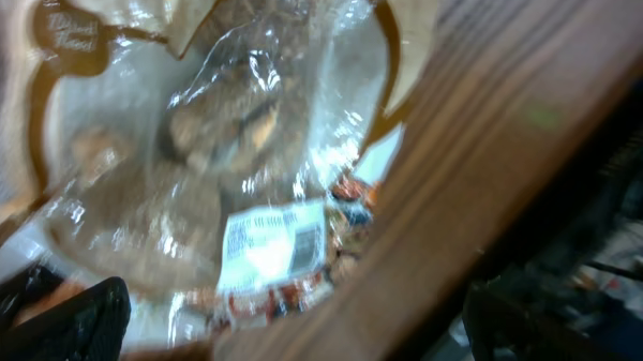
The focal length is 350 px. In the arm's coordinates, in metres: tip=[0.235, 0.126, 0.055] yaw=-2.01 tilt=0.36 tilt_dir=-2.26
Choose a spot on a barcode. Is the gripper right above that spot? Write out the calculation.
Barcode: pixel (305, 236)
Where the gripper would land: (245, 179)
Offset right in the picture ≈ 0.020 m
Offset up in the picture ≈ -0.022 m
Picture right, in the arm's axes = (cos(yaw), sin(yaw)) = (cos(-2.01), sin(-2.01)) = (-0.425, -0.905)
Picture up, in the arm's axes = (-sin(yaw), cos(yaw)) = (0.905, -0.425)
Move = offset right × picture right + offset up × picture up = 0.020 × (-0.425, -0.905) + (-0.022) × (0.905, -0.425) = (-0.028, -0.009) m
Goal = tip + move = (0.235, 0.126) + (-0.028, -0.009) = (0.207, 0.117) m
Distance to move = √((-0.028)² + (-0.009)²) = 0.029 m
Lined up (within 0.02 m)? 0.029 ≥ 0.02, so no
